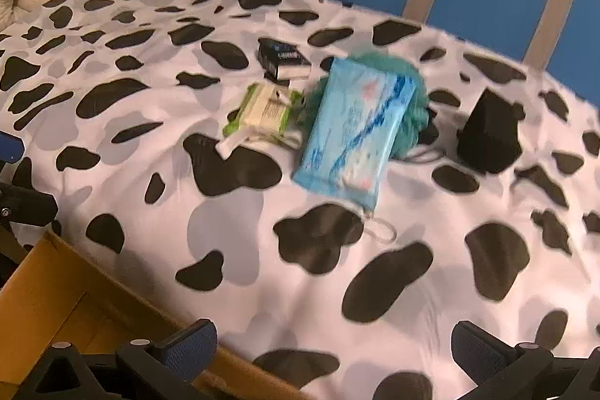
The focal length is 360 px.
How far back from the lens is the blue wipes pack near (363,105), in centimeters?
around 29.9 centimeters

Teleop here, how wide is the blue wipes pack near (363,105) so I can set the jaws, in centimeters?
around 7.1 centimeters

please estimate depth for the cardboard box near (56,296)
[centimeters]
around 25.6 centimeters

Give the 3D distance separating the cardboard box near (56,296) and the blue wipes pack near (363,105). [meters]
around 0.332 meters

